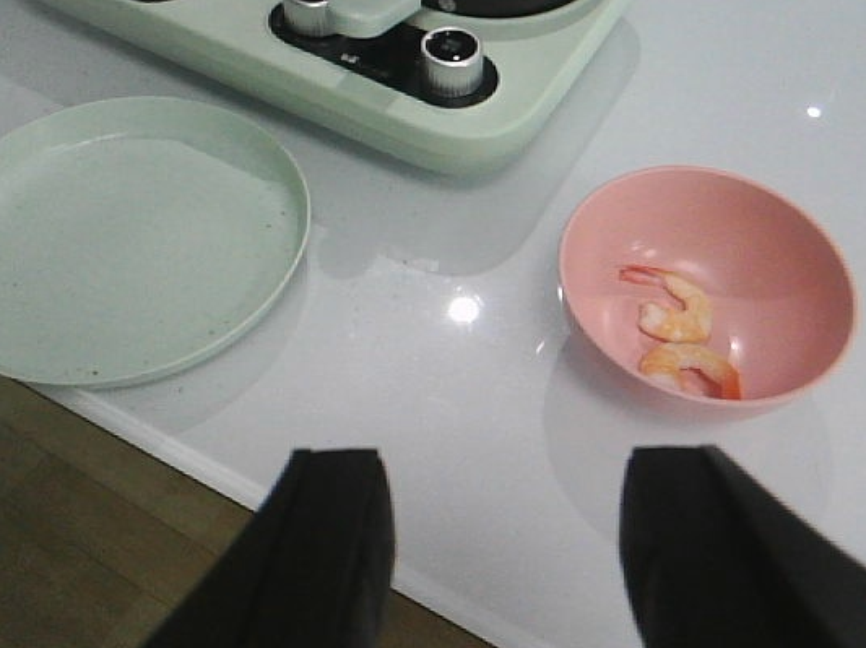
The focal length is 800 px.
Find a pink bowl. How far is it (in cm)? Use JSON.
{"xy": [772, 273], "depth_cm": 40.0}
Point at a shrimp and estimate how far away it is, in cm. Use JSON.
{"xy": [663, 362], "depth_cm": 38.1}
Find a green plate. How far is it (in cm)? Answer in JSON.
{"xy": [140, 221], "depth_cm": 42.4}
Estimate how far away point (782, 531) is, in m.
0.088
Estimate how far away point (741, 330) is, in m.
0.399
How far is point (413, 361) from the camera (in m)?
0.393
